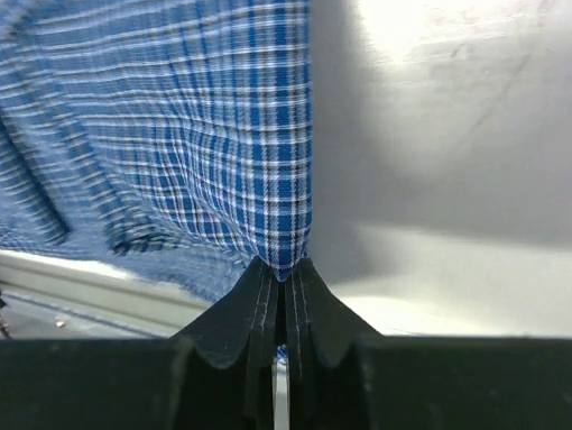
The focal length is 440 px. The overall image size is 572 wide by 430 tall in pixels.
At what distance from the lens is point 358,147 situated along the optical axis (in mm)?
137

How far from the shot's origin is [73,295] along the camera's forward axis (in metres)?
0.35

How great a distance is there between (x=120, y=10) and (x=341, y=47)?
73mm

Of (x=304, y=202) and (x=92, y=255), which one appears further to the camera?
(x=92, y=255)

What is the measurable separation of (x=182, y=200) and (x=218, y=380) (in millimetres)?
138

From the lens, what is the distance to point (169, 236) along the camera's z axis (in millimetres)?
211

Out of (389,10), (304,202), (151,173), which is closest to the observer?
(389,10)

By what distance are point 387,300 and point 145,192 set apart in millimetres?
111

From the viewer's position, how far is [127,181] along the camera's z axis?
19.1cm

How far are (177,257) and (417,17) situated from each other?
159 millimetres

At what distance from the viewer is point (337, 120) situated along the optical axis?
134mm

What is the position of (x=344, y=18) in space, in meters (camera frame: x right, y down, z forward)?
(0.015, -0.050, 0.111)

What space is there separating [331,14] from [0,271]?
39.7 centimetres

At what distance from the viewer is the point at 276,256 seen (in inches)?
5.47

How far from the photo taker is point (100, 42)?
0.492 feet

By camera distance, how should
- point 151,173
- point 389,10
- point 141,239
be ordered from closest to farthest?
point 389,10 → point 151,173 → point 141,239

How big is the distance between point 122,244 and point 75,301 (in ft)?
0.50

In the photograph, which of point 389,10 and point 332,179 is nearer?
point 389,10

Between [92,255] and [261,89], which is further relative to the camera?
[92,255]

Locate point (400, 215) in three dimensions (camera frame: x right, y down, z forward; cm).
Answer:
(3.9, 0.0, 14.8)

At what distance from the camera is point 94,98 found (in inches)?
6.66

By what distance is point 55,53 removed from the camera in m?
0.17

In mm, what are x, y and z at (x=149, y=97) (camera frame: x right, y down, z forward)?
(-48, -41, 152)
